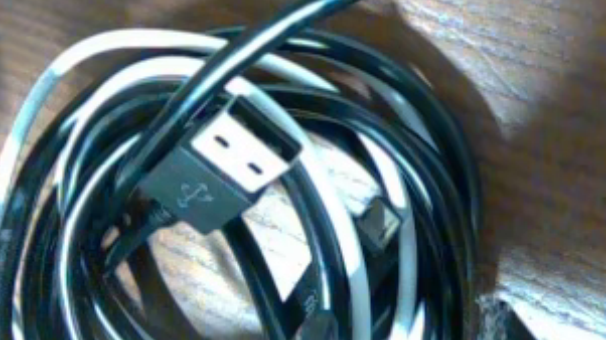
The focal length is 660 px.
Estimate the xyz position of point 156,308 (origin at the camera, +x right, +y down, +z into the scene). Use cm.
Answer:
(-3.0, 2.9, 14.6)

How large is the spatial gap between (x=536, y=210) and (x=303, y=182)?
0.039m

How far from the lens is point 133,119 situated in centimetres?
12.2

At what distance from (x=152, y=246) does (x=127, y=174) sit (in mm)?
30

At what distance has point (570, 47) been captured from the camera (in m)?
0.099

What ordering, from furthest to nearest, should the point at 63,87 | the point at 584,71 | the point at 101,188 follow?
the point at 63,87 > the point at 101,188 > the point at 584,71

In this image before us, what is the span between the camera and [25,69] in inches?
5.95

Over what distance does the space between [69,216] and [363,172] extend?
0.055m

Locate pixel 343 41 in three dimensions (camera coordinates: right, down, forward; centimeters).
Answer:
(0.7, -2.1, 10.6)

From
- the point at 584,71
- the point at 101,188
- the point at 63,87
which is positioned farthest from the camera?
the point at 63,87

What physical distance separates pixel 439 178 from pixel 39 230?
8.1cm

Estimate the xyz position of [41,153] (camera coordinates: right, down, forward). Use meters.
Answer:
(-0.049, -0.003, 0.131)

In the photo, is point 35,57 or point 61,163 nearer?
point 61,163

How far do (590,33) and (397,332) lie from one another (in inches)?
2.25

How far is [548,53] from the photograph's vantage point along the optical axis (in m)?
0.101

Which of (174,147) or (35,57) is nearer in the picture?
(174,147)

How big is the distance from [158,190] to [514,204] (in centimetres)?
6.0

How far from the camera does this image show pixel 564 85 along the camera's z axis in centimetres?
10.1

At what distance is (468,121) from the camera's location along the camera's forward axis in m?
0.109

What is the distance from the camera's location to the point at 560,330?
4.25 inches

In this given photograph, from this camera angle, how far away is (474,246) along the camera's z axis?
105 mm

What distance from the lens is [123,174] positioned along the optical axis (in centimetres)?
11.8

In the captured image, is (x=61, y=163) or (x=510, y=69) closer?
(x=510, y=69)
